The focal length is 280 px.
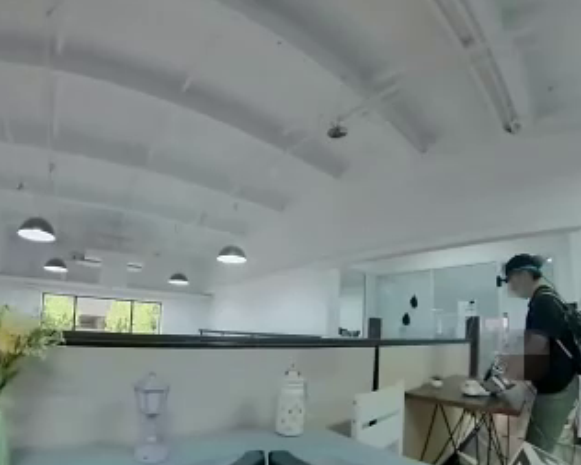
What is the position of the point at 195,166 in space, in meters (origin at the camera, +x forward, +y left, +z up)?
(4.577, 1.531, 1.145)

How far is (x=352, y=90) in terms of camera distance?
3.036m

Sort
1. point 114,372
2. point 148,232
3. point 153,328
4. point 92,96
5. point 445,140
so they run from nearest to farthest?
point 114,372 → point 92,96 → point 445,140 → point 153,328 → point 148,232

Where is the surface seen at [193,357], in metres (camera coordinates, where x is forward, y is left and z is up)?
(0.630, 0.249, -0.312)

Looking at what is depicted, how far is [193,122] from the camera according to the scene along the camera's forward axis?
3647 mm

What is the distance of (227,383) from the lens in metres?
0.666

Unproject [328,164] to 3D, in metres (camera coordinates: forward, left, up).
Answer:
(4.605, -0.600, 1.097)

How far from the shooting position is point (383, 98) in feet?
10.460

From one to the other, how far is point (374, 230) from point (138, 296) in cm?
421.7

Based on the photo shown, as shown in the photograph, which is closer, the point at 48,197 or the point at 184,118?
the point at 184,118

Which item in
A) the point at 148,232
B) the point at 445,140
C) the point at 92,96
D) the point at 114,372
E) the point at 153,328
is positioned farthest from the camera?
the point at 148,232

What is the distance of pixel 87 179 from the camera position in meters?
4.108

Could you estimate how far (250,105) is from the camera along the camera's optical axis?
139.73 inches

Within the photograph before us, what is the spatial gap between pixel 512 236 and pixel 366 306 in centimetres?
302.1

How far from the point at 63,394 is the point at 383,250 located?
4.052 meters

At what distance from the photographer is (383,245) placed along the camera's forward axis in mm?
4032

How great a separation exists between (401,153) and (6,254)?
7080 mm

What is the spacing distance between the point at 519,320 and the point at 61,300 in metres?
7.823

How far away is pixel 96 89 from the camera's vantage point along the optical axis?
2.848 m

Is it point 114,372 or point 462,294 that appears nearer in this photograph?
point 114,372

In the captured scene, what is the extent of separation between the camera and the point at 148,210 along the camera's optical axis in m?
5.006

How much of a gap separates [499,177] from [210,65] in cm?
345.7

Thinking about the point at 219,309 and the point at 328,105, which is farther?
the point at 219,309
